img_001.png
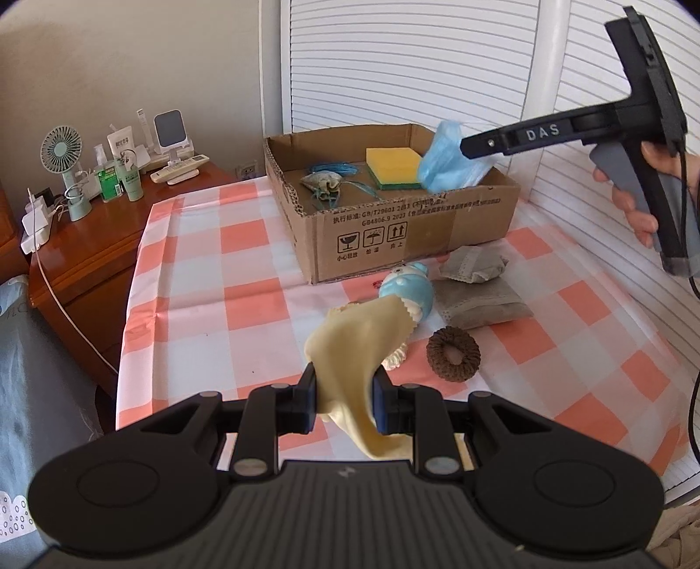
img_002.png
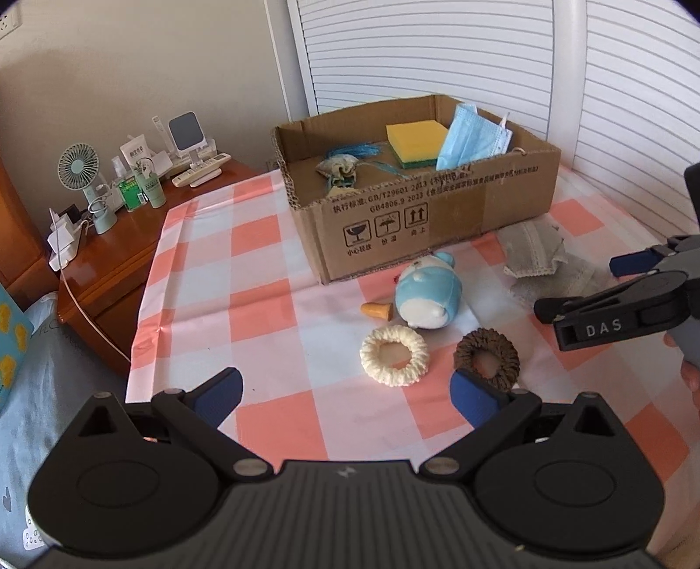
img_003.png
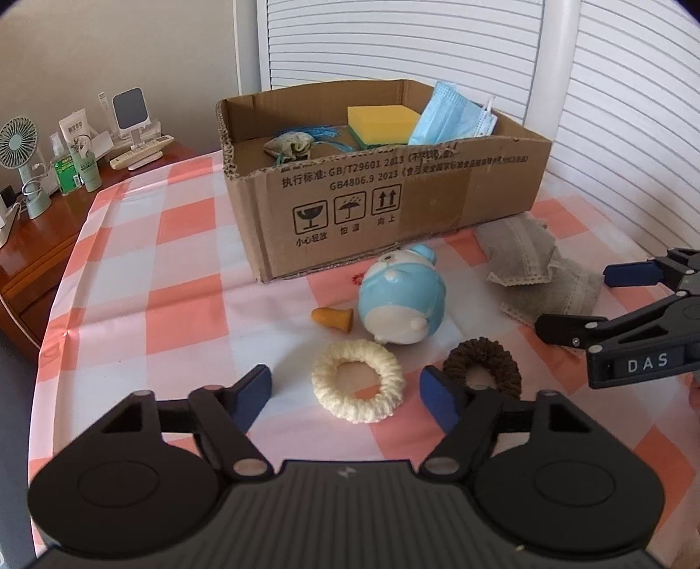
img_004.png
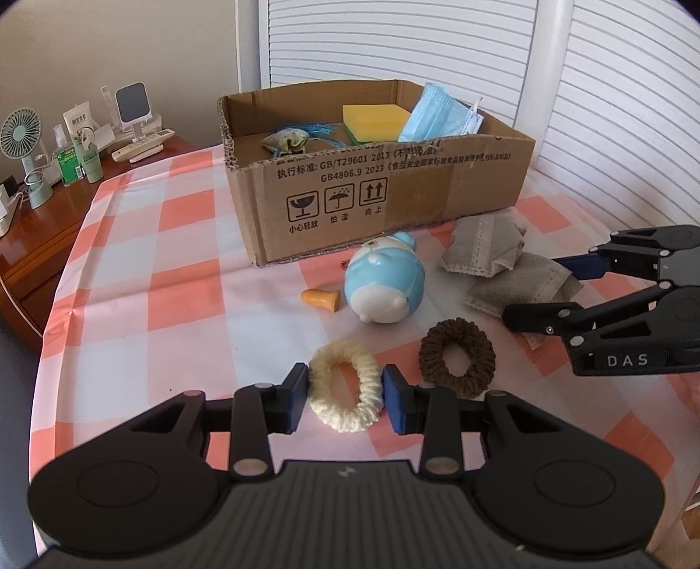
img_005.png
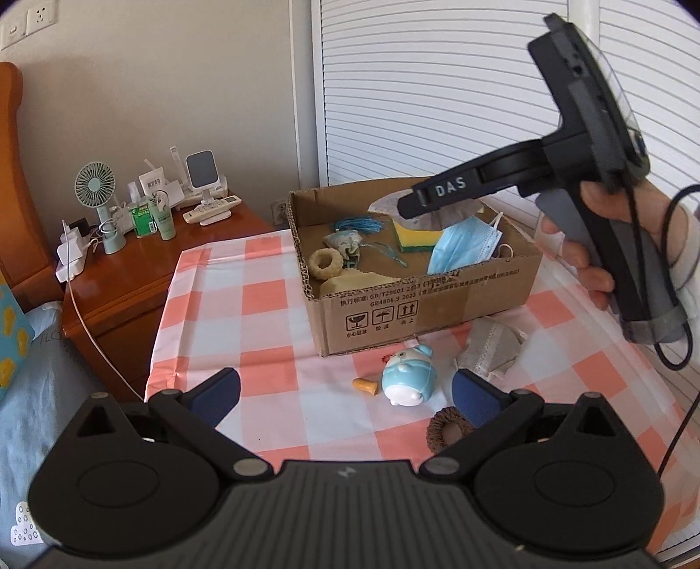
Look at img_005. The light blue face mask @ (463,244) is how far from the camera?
Maybe 33.5 centimeters.
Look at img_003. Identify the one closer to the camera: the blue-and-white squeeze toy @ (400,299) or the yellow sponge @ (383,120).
The blue-and-white squeeze toy, I think.
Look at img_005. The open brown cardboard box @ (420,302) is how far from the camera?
28.9 centimeters from the camera.
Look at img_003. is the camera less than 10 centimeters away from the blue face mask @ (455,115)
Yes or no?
no
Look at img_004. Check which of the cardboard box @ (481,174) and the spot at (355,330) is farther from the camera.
It's the cardboard box @ (481,174).
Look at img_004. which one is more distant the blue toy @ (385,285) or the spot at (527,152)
Farther: the spot at (527,152)
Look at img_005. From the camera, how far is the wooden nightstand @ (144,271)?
Approximately 52.7 centimeters.
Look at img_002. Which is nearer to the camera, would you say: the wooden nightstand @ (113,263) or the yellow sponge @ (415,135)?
The yellow sponge is closer to the camera.
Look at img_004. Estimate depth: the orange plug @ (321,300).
Looks like 19.1 centimeters.
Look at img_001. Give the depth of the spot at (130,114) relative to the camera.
About 61.9 centimeters from the camera.
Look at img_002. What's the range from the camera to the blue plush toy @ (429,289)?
Its depth is about 19.4 centimeters.
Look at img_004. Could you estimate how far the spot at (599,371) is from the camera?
It's about 10.8 centimeters away.
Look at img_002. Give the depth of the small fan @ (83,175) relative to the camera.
Roughly 47.8 centimeters from the viewpoint.
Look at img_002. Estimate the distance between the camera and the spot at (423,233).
Looks like 25.3 centimeters.
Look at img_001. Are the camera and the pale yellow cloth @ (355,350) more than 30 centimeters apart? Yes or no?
no
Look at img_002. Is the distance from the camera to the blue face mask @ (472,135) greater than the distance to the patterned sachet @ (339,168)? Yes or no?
no
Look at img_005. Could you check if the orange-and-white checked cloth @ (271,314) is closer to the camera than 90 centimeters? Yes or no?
yes
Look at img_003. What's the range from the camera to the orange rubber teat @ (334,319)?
About 17.4 centimeters.
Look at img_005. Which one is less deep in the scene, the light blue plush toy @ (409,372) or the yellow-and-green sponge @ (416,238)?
The light blue plush toy is the nearer one.
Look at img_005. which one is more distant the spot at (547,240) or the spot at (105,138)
The spot at (105,138) sits farther back.
